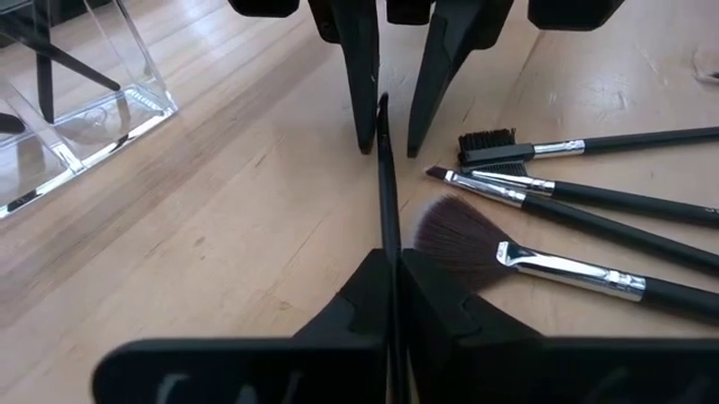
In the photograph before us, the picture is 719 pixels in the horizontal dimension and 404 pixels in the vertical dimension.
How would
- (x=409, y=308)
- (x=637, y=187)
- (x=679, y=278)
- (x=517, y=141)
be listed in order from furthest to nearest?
(x=517, y=141)
(x=637, y=187)
(x=679, y=278)
(x=409, y=308)

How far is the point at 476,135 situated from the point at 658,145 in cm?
7.3

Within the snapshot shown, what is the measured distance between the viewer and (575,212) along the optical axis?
12.5 centimetres

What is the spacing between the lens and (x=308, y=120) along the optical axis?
17.9cm

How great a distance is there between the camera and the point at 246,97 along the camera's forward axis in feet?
0.657

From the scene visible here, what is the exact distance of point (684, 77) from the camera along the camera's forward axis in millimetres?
176

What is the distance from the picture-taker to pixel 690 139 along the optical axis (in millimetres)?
146

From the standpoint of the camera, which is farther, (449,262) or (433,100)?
(433,100)

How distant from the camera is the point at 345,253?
0.407ft

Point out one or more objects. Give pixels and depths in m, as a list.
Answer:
- angled liner brush (562, 193): 0.134 m
- small comb brush (562, 146): 0.148 m
- fan brush (528, 257): 0.115 m

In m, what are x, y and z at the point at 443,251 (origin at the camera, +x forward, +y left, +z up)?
(0.120, -0.027, -0.015)

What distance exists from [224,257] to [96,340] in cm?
4.3

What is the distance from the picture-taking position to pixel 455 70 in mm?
143

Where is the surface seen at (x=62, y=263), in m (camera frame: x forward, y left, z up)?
(0.130, 0.109, -0.021)

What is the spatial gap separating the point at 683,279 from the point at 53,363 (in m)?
0.189

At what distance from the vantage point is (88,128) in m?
0.191

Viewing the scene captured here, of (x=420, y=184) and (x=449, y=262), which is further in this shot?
(x=420, y=184)

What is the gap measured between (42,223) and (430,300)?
16.1 centimetres
